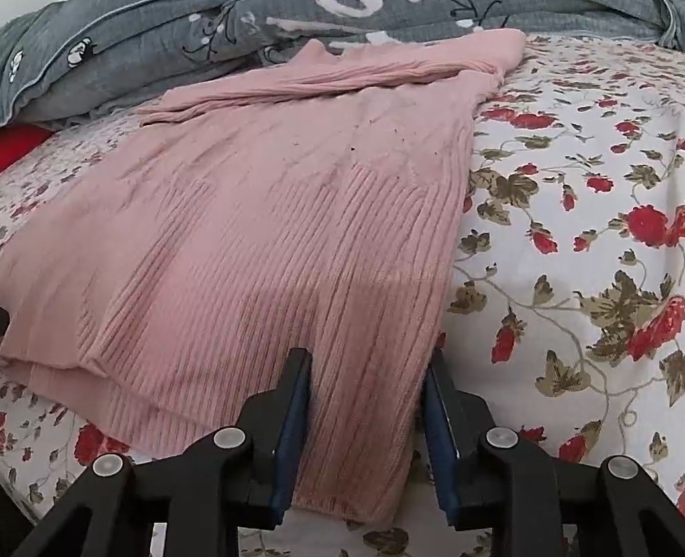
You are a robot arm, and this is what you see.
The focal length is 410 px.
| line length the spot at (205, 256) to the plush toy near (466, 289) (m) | Plush toy not visible |
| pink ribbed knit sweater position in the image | (258, 231) |
